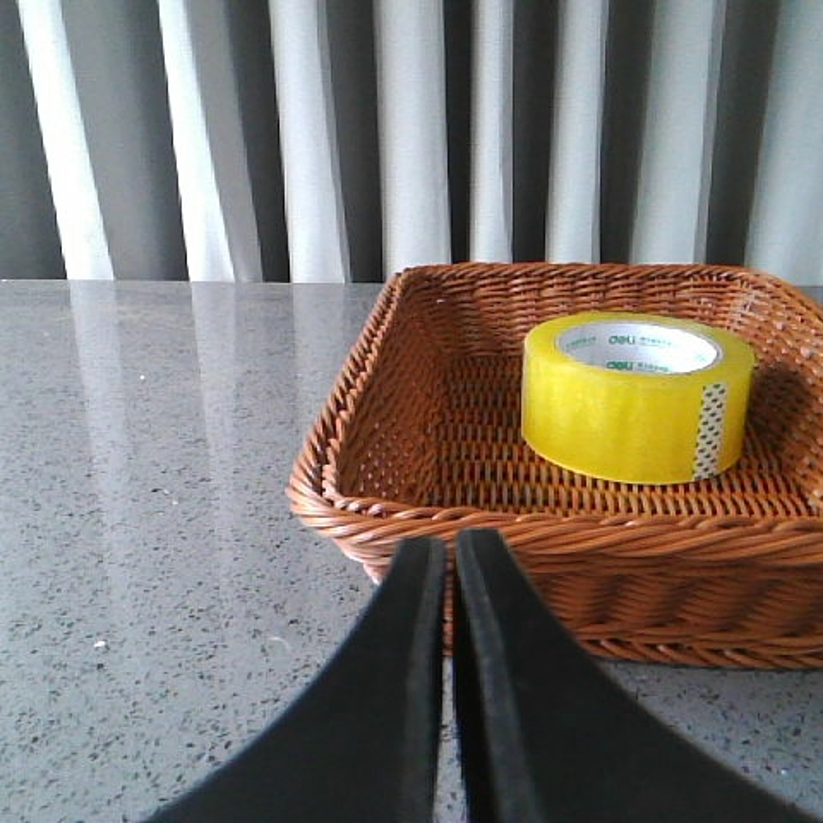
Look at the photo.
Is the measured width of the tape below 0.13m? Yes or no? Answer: Yes
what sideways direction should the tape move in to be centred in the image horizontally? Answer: Left
